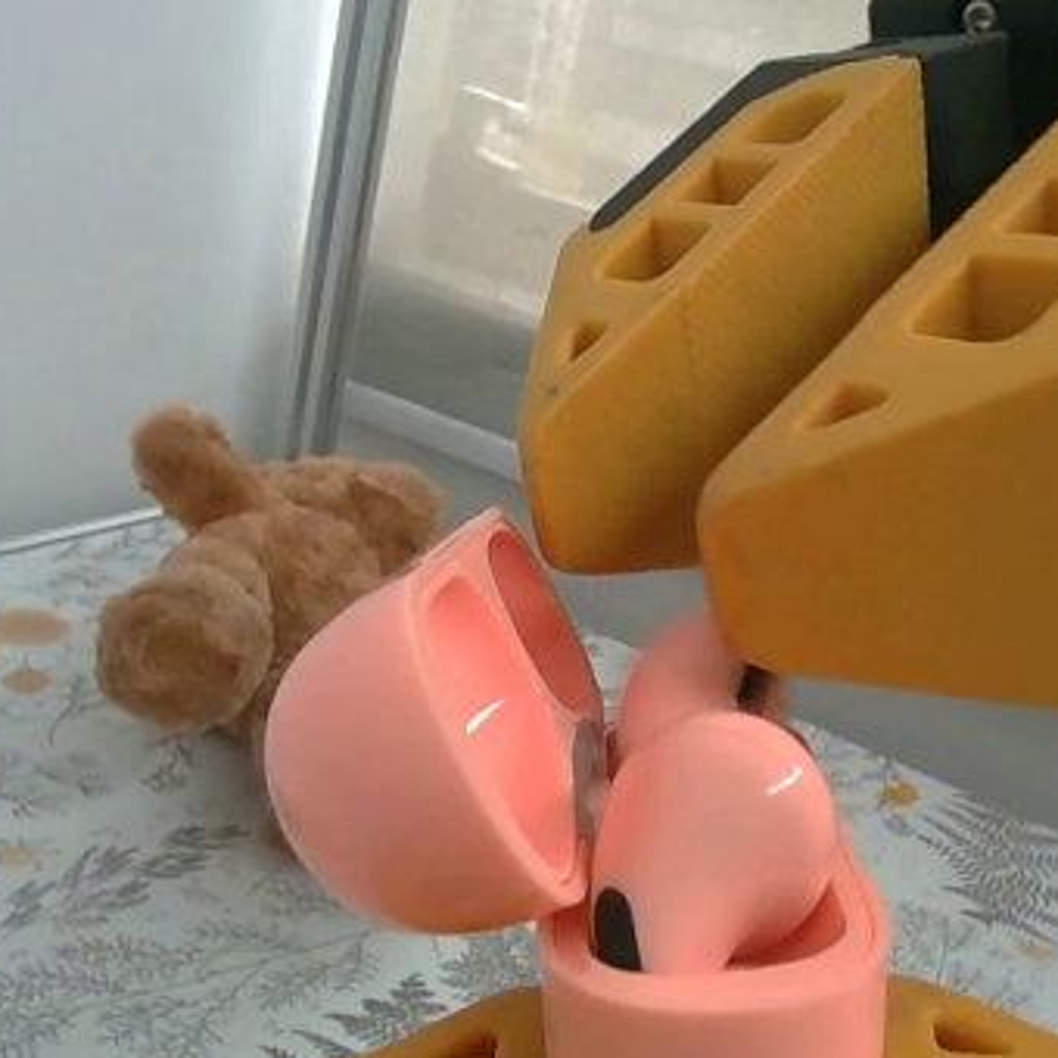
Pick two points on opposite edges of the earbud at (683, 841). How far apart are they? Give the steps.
Real size ~ 1.4 cm
Opposite edges: (599, 841), (838, 841)
Size in the image = 838 - 599 = 239 px
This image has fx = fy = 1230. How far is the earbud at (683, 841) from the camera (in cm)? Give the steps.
Distance = focal length * real size / size in the image = 1230 * 1.4 / 239 = 7.2 cm
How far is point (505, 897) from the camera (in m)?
0.07
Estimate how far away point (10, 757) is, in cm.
50.6
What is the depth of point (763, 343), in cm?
12.2
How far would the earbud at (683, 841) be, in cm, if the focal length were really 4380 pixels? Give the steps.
Distance = focal length * real size / size in the image = 4380 * 1.4 / 239 = 25.7 cm
